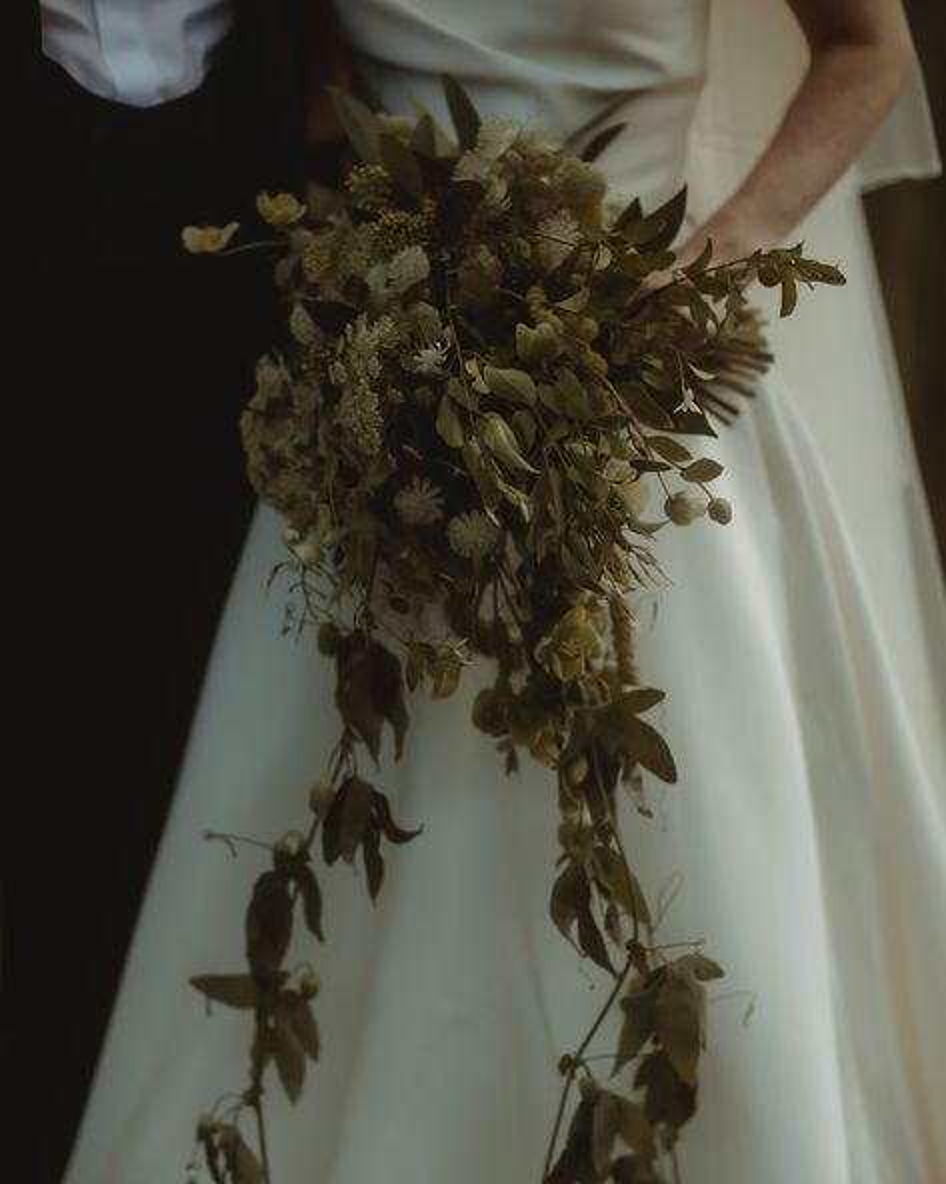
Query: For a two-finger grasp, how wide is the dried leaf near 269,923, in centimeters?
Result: 3.5 cm
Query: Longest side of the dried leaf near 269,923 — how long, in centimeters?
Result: 8.3 cm
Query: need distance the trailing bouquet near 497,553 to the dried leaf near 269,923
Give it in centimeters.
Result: 36.0 cm
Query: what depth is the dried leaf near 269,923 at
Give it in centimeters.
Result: 188.9 cm
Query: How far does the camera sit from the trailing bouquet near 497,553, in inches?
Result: 70.0 in
